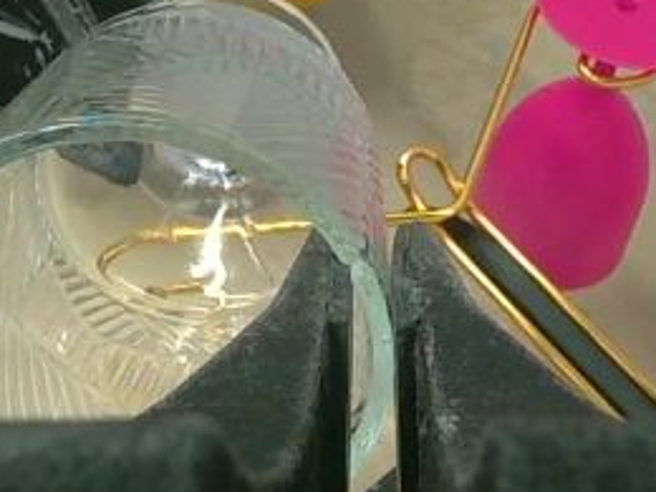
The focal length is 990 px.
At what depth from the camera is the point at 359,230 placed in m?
0.131

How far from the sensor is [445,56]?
70.2 centimetres

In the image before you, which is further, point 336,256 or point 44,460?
point 336,256

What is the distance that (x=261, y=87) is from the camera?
0.151m

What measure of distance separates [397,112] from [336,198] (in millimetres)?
558

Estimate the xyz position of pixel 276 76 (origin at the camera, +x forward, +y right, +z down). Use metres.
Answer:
(0.156, -0.008, -0.027)

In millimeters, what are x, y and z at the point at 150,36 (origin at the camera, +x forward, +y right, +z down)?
(166, -30, -35)

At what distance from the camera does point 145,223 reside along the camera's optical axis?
198 mm

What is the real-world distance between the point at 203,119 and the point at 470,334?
53 millimetres

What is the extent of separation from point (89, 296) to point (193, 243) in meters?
0.022

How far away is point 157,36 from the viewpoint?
166 millimetres

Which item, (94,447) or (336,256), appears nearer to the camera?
(94,447)

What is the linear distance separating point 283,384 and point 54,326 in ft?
0.328

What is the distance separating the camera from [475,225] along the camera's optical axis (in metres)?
0.335

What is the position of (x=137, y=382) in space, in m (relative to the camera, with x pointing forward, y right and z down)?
(0.186, -0.034, 0.024)

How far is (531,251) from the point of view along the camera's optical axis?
1.577 ft

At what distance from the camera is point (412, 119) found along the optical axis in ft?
2.229

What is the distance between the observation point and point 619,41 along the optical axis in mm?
360

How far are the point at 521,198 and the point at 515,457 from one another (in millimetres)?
430

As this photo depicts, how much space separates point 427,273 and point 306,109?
4.3cm

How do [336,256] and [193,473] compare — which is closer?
[193,473]
